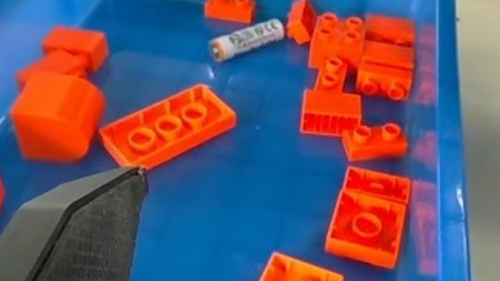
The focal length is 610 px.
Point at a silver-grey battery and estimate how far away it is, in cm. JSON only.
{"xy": [229, 46], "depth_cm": 33.2}
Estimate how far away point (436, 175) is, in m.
0.220
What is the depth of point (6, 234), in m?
0.071
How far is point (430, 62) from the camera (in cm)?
28.7
